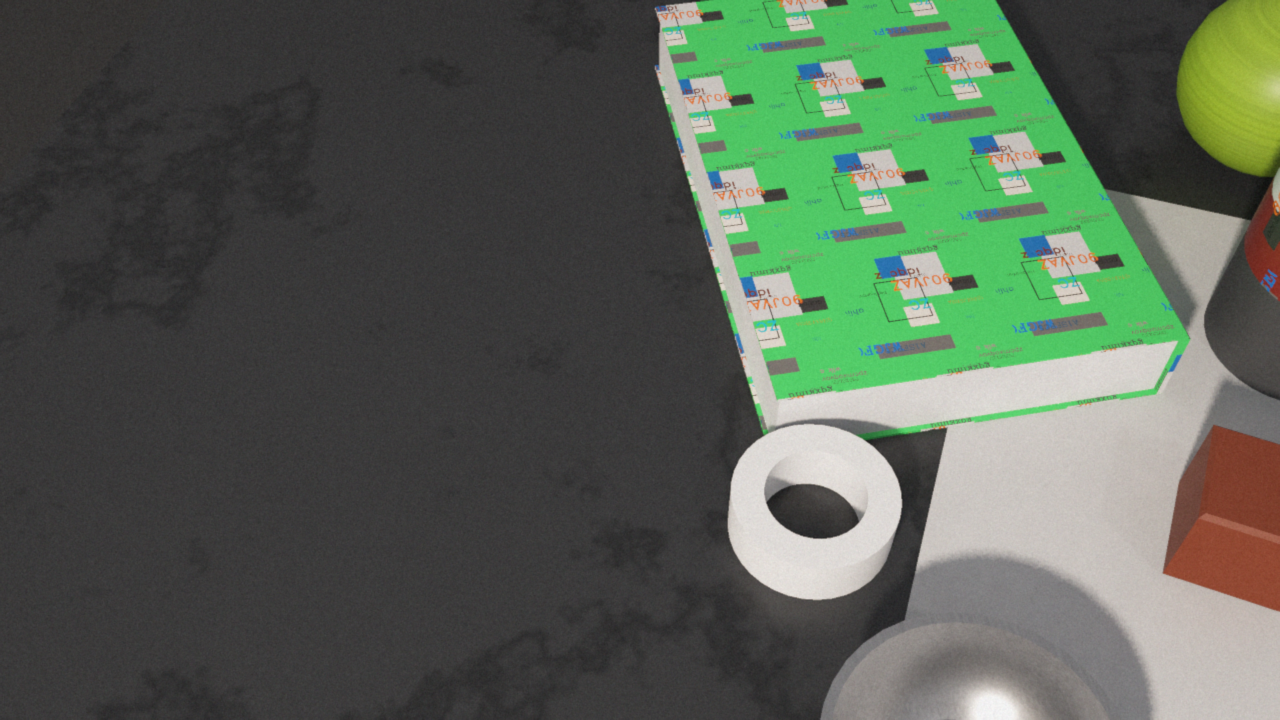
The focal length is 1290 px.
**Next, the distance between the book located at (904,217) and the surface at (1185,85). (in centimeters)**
13.4

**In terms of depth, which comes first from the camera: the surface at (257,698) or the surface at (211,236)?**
surface at (257,698)

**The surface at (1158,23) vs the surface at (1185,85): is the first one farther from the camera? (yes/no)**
Yes

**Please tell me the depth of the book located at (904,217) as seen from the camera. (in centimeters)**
45.3

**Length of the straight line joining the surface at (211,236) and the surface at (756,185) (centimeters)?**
20.7

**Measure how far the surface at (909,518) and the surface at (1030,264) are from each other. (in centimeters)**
9.9

